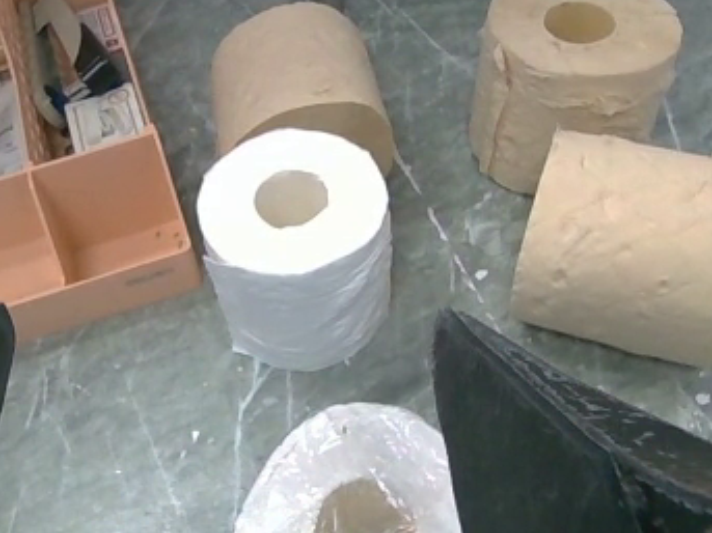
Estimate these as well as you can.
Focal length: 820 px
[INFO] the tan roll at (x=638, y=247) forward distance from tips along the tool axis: 17.6 cm
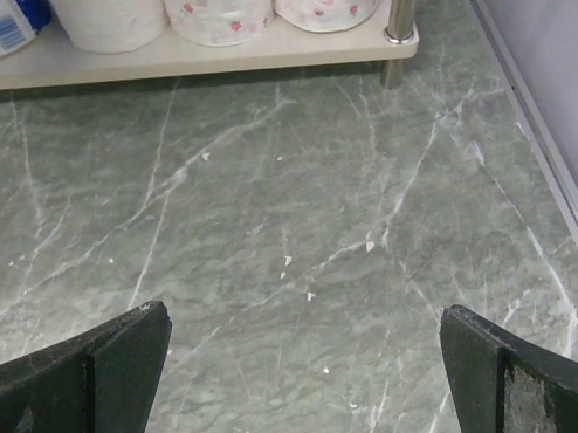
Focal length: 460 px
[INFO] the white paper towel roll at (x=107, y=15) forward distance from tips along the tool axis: 34.8 cm
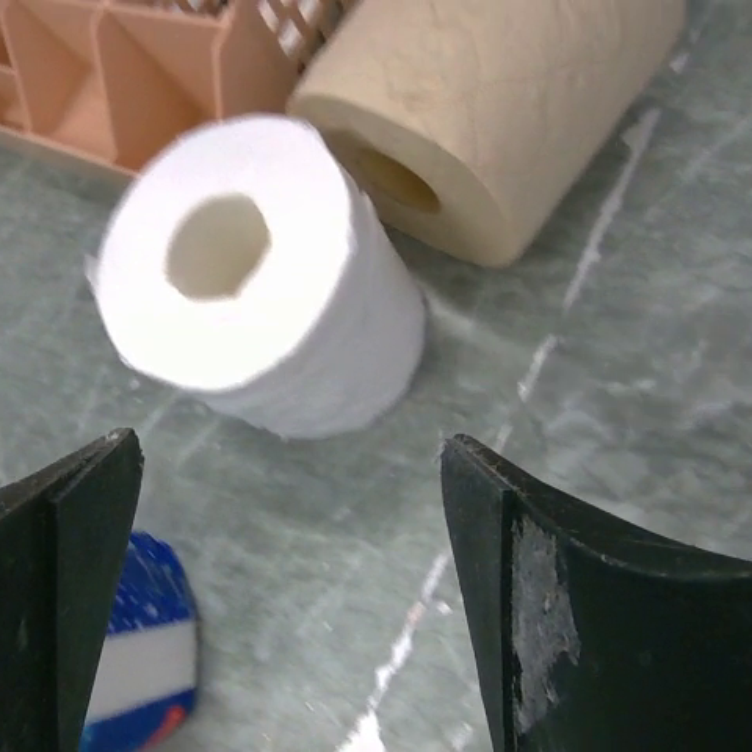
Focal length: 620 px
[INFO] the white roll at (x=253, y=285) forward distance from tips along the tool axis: 7.1 cm
